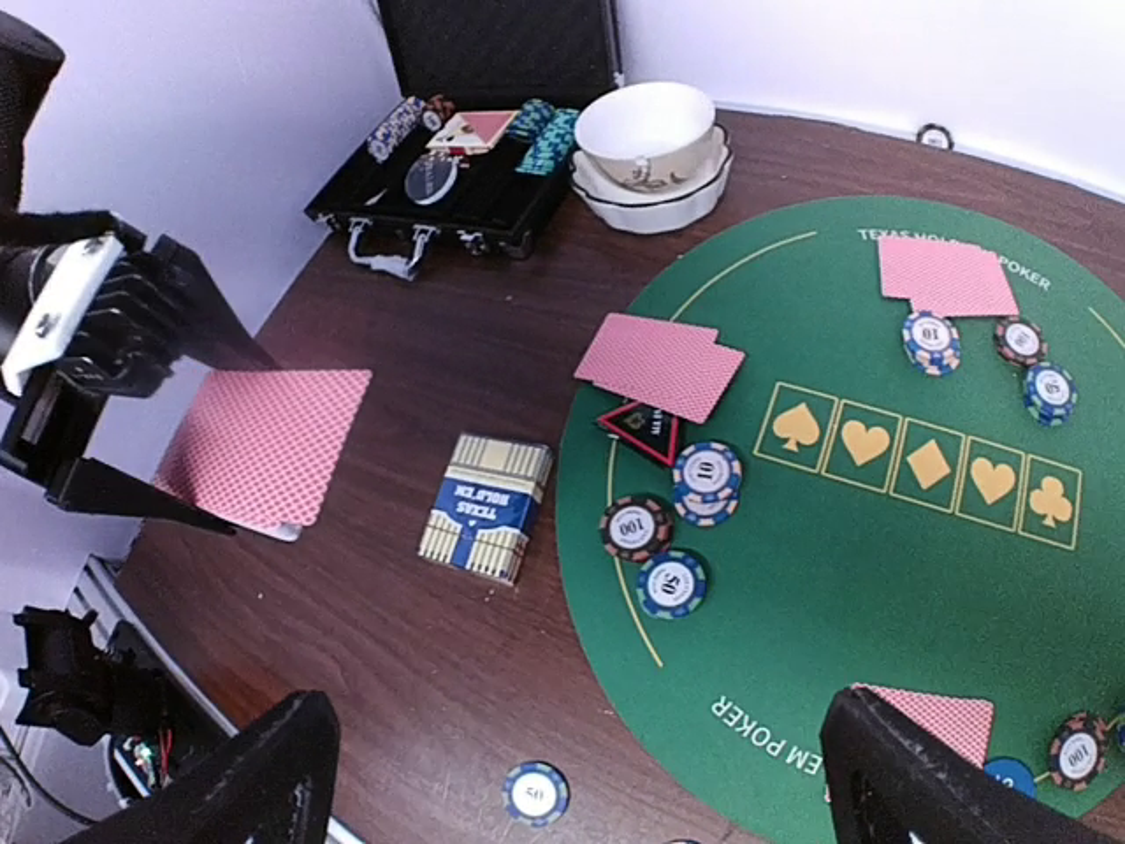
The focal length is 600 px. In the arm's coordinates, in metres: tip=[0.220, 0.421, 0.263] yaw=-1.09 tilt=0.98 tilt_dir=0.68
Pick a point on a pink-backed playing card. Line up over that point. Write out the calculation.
Pink-backed playing card: at (252, 456)
Going straight down, the gripper lands at: (707, 730)
Offset right in the image ≈ -0.138 m
Offset up in the image ≈ 0.091 m
Image right, in the arm's axes = (cos(yaw), sin(yaw)) = (cos(-1.09), sin(-1.09)) = (0.462, -0.887)
Image up, in the arm's axes = (-sin(yaw), cos(yaw)) = (0.887, 0.462)
Move = offset right * image right + offset up * image up = -0.138 * (0.462, -0.887) + 0.091 * (0.887, 0.462) = (0.017, 0.164) m
Target = tip + move = (0.220, 0.421) + (0.017, 0.164) = (0.237, 0.585) m
Distance to move = sqrt(0.017^2 + 0.164^2) = 0.165 m
Lined up to begin with (within 0.02 m)? 0.165 >= 0.02, so no
